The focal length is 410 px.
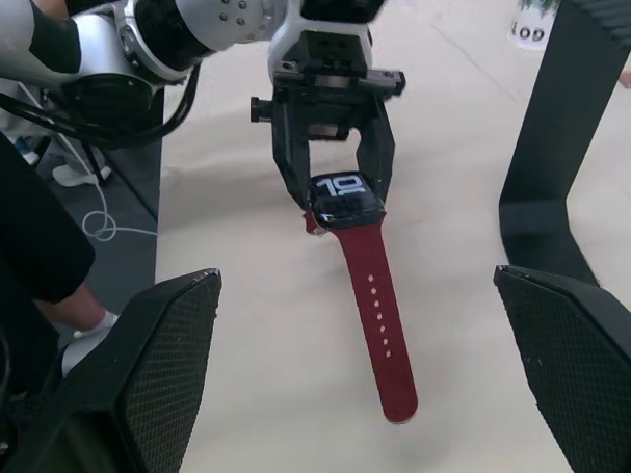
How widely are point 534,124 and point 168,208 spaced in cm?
31.3

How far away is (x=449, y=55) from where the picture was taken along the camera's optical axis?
515 mm

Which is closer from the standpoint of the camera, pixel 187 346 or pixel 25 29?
pixel 187 346

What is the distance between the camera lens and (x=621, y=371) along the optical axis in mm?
60

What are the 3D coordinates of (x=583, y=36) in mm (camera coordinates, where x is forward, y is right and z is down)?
(208, 139, -104)

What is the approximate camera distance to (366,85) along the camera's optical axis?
22.8cm

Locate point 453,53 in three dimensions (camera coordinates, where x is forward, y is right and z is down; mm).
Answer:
(518, 178, -235)

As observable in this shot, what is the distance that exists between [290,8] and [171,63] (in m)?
0.120

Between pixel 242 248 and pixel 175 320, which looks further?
pixel 242 248

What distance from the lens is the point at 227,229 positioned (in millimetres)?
354

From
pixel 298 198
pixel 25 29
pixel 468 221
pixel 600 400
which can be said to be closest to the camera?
pixel 600 400

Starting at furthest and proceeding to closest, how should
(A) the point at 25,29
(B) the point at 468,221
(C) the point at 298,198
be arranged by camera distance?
(B) the point at 468,221
(A) the point at 25,29
(C) the point at 298,198

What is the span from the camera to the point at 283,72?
0.214 metres

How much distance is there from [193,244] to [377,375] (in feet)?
0.715

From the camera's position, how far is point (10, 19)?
0.808ft

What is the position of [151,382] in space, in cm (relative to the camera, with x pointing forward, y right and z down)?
(6.3, -2.6, 2.3)

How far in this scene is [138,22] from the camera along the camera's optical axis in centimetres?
27.7

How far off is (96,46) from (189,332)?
0.927 ft

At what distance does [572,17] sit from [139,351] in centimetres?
24.5

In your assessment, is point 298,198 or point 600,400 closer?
point 600,400

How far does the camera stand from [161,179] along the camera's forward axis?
0.421 m

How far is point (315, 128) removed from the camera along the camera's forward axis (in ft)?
0.805
